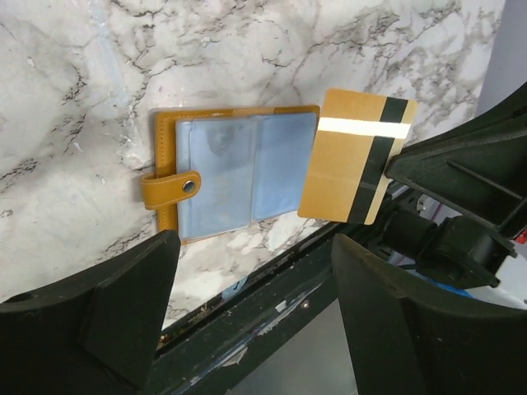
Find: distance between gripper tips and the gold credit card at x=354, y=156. Approx. 8.0cm
